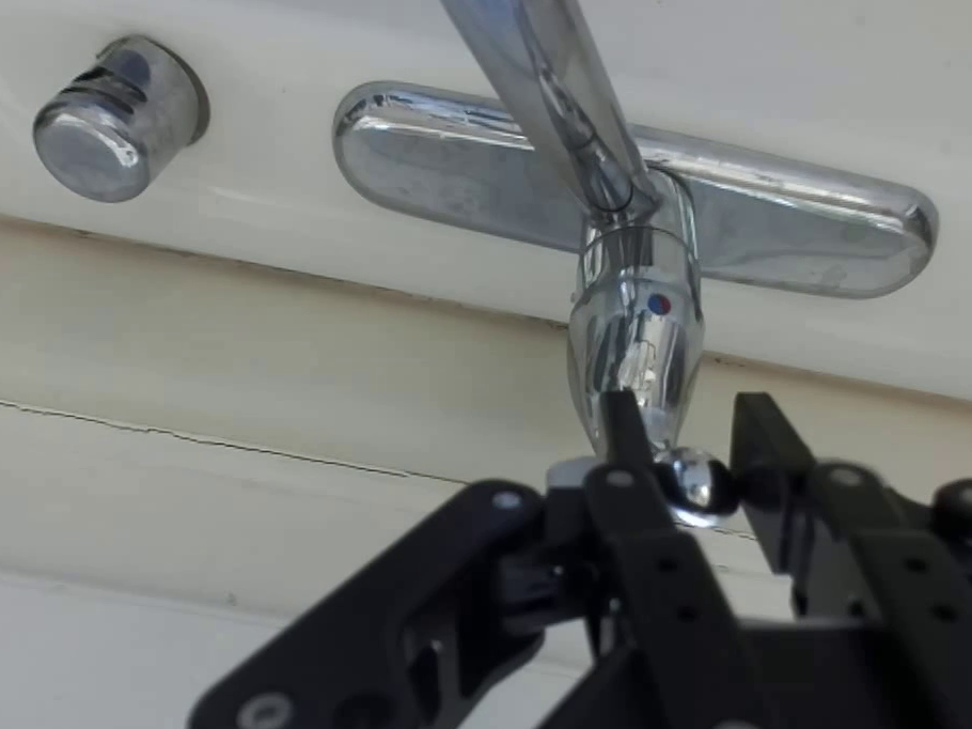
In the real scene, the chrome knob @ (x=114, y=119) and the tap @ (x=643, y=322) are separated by 204 mm, point to point.
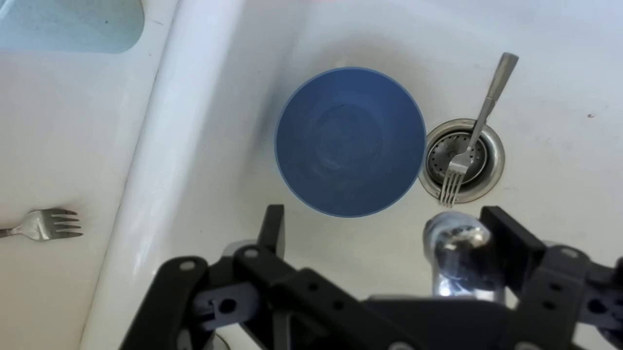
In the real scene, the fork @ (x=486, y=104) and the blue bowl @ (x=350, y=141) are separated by 178 mm, point to point.
